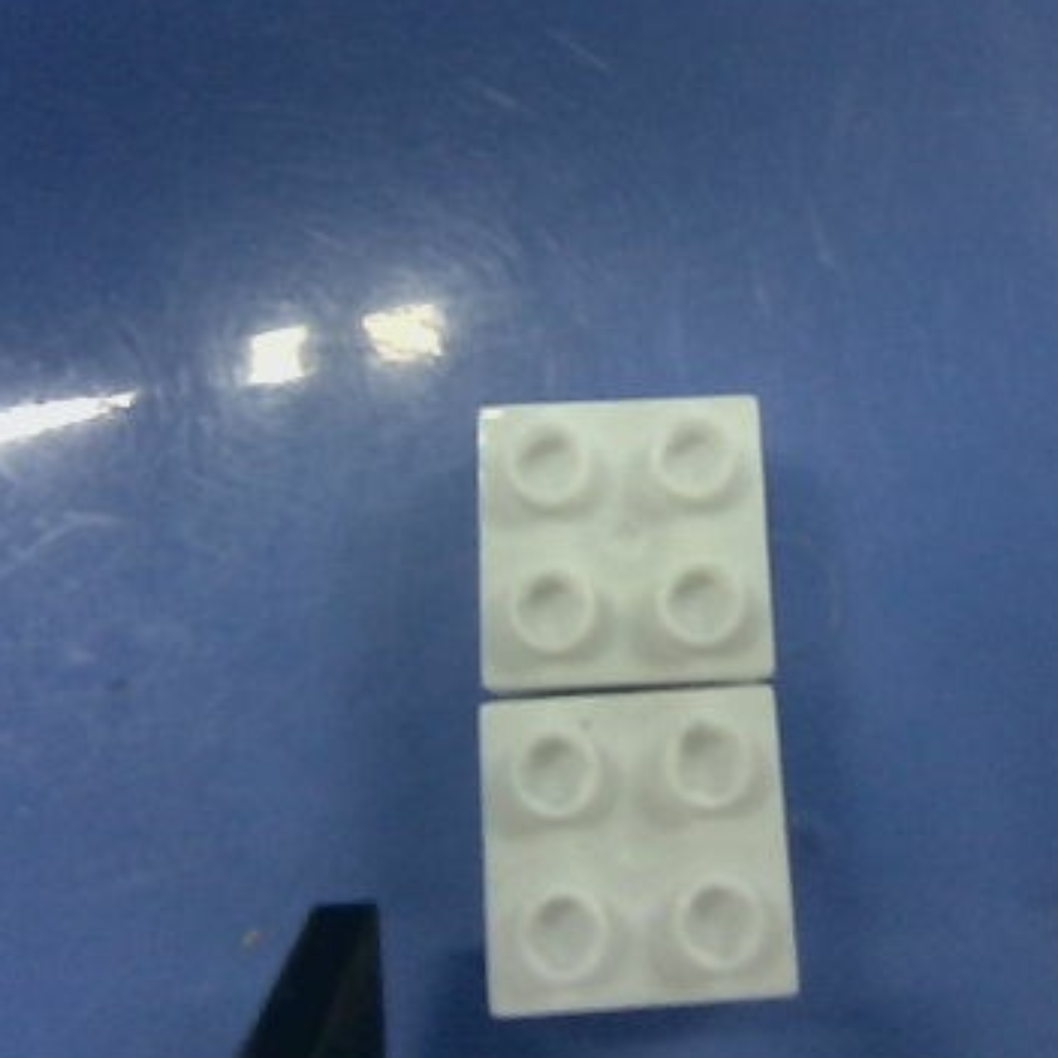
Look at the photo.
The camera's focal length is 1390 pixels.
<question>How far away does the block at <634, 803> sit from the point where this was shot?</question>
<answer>It's 0.148 metres away.</answer>
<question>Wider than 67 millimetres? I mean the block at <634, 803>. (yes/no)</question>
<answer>no</answer>
